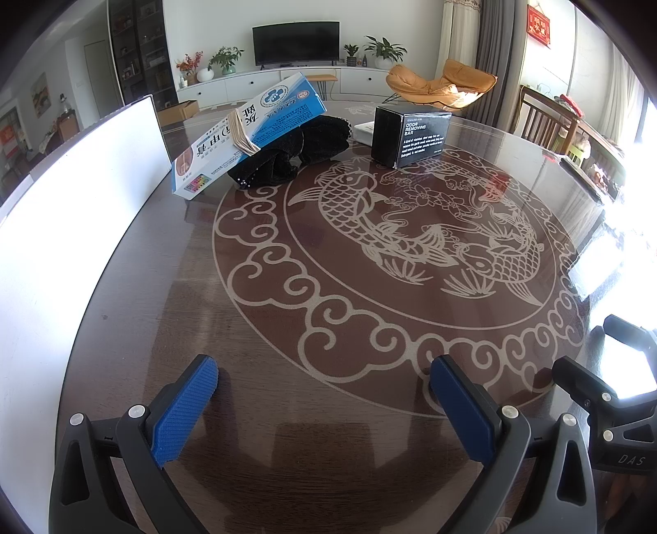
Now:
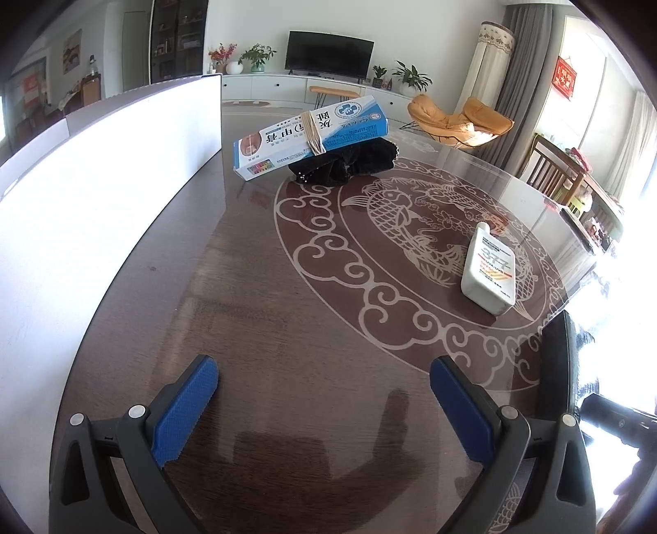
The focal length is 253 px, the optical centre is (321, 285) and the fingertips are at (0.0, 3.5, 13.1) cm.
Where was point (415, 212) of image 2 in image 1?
[380, 193]
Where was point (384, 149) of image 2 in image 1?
[333, 128]
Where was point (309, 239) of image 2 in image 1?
[246, 256]
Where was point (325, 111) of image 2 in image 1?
[251, 105]
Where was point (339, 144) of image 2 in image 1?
[271, 137]
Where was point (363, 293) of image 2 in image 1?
[305, 313]
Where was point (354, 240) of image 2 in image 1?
[298, 247]
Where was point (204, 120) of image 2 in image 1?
[143, 148]
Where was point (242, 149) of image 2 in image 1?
[177, 169]
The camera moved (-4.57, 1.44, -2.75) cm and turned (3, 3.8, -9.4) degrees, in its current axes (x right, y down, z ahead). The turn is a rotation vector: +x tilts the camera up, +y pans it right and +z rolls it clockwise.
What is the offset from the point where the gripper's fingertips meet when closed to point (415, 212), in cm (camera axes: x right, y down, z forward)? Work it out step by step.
Match in image 1: (380, 193)
Lens distortion: too large to triangulate
Depth ≈ 22.7 cm
Right of the camera ≈ 9.2 cm
Down from the camera ≈ -7.1 cm
From the fingertips = (right, down, depth) - fingertips = (9.2, -7.1, 22.7) - (0.0, 3.5, 13.1) = (9.2, -10.6, 9.6) cm
Between the fingers? no
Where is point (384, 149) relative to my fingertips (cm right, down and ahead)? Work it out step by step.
Match in image 1: (333, 128)
Lens distortion: too large to triangulate
Depth ≈ 22.5 cm
Right of the camera ≈ 6.4 cm
Down from the camera ≈ -13.9 cm
From the fingertips = (right, down, depth) - fingertips = (6.4, -13.9, 22.5) - (0.0, 3.5, 13.1) = (6.4, -17.4, 9.4) cm
Between the fingers? no
